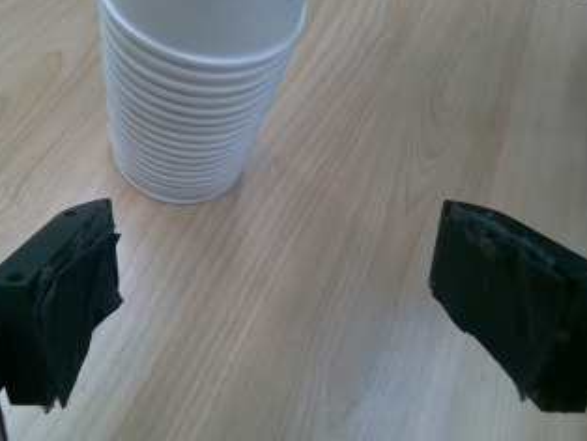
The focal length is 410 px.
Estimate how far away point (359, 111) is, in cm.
26.3
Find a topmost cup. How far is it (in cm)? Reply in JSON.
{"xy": [217, 28], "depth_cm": 11.7}
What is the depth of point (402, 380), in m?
0.191
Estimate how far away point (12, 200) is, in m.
0.190
